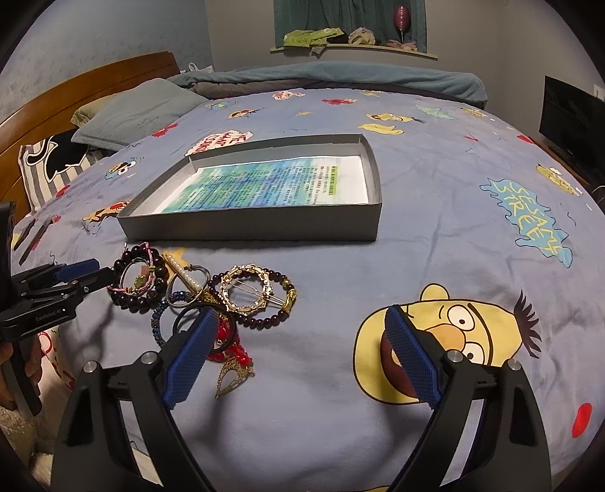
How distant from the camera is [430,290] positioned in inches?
5.67

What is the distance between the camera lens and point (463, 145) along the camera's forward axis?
350mm

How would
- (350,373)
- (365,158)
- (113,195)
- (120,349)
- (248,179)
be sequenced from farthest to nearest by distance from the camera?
(113,195) > (248,179) > (365,158) > (120,349) > (350,373)

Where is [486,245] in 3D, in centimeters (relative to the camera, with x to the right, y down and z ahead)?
(16.9, -0.2, 16.1)

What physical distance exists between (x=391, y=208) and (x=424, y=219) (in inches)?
1.41

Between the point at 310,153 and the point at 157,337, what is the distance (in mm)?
306

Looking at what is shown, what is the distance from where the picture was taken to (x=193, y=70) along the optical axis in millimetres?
1492

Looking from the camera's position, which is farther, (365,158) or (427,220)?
(365,158)

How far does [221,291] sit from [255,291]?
0.026 metres

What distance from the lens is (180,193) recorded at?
1.020ft

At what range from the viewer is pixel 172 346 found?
74 millimetres

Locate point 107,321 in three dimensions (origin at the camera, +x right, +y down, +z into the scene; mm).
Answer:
(-199, 75, 171)

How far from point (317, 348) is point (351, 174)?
0.214m

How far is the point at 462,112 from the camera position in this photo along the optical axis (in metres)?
0.596

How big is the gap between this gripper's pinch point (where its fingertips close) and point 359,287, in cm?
5.0

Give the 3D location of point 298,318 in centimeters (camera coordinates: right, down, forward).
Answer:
(-0.1, 4.7, 15.2)

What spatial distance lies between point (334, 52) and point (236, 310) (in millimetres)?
2421

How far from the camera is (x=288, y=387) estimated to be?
126 mm

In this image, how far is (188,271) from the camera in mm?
200

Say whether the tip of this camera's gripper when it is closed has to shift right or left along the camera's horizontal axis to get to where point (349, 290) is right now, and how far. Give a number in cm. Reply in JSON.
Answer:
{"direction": "right", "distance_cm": 3.4}

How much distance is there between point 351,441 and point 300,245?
15.0cm

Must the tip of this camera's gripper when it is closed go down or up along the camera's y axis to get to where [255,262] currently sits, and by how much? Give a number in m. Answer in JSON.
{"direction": "up", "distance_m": 0.025}

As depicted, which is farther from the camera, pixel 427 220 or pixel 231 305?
pixel 427 220

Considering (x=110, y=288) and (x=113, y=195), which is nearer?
(x=110, y=288)

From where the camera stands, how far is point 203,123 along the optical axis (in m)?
0.667

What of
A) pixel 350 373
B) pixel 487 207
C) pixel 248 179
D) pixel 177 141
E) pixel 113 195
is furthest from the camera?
pixel 177 141

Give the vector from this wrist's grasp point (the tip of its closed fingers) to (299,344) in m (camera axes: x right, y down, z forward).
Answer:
(-0.001, 0.026, 0.012)
